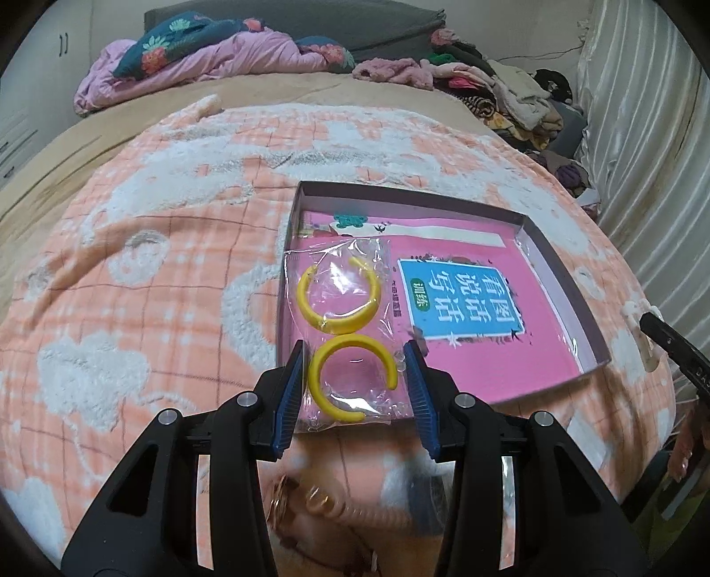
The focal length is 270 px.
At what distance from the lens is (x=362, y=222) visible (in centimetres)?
29.1

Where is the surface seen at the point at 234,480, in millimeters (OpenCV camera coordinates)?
(-26, 44, 44)

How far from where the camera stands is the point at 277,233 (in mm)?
257

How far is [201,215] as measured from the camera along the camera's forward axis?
0.784 feet

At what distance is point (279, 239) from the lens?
0.831ft

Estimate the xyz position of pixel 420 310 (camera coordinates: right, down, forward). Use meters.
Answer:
(0.055, 0.023, 0.223)

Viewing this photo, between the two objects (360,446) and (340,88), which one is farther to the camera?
(340,88)

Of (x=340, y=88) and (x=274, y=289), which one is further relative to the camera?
(x=340, y=88)

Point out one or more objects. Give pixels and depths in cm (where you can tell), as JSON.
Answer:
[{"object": "pink book", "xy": [466, 311], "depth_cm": 23.1}, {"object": "shallow box", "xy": [559, 284], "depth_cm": 26.1}, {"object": "beige coiled hair tie", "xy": [355, 511]}, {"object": "clear bag", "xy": [344, 329]}]

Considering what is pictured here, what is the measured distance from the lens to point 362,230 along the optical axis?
0.925ft

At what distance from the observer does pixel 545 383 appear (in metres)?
0.196

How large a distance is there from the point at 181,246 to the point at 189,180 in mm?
135

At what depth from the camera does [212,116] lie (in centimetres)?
48.5

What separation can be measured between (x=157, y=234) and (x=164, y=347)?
0.126 metres

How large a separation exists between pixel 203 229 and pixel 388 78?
1.308 meters

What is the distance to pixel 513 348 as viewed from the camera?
21.5 centimetres

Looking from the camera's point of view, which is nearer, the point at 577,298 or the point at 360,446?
the point at 360,446

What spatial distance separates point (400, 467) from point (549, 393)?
0.161m
